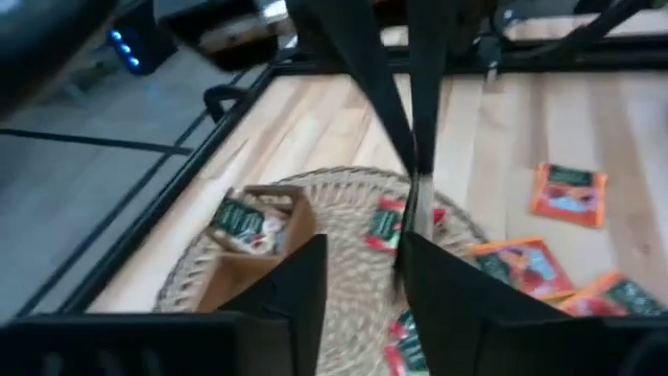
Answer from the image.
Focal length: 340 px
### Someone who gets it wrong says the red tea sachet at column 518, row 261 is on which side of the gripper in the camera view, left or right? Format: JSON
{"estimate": "left"}

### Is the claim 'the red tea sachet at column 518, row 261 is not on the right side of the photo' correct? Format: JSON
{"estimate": "no"}

